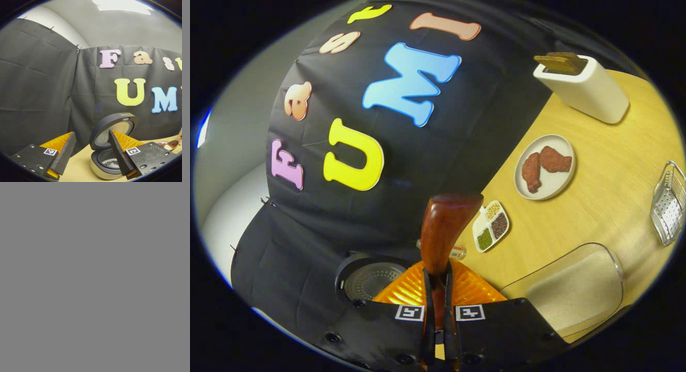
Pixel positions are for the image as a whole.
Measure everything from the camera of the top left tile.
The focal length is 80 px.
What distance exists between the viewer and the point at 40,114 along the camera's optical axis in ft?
2.03

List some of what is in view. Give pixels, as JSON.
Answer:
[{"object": "open rice cooker", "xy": [106, 161]}]

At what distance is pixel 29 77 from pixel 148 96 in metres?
1.18

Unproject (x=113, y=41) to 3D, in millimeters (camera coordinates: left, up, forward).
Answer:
(-745, 1914, 2156)

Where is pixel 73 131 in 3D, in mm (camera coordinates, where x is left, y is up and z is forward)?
(230, -597, 909)

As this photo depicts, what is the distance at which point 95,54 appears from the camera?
1079mm

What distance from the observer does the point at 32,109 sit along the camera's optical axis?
0.55m

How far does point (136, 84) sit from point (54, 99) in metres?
0.91

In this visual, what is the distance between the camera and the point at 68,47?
1.02m

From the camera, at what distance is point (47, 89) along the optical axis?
0.72 meters

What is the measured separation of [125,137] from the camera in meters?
0.10

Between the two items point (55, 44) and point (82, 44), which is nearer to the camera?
point (55, 44)

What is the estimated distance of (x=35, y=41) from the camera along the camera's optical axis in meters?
0.52

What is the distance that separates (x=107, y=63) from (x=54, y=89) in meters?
0.74

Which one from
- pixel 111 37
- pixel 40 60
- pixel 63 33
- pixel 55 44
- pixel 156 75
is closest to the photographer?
pixel 40 60

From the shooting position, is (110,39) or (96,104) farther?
(110,39)

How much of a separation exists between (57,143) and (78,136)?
98.7cm

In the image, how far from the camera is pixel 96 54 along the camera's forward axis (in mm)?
1070
